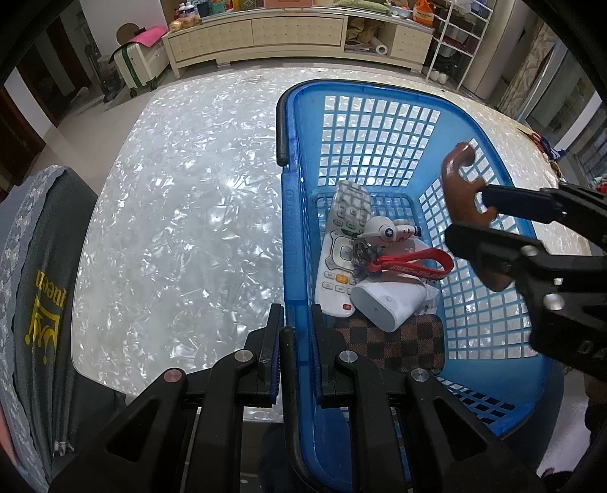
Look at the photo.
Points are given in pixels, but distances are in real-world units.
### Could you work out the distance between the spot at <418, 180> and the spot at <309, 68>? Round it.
14 in

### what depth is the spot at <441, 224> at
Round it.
8 in

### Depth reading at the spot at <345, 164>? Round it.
9 in

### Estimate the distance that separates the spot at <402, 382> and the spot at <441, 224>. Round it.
8 in

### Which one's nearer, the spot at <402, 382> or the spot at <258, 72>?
the spot at <402, 382>

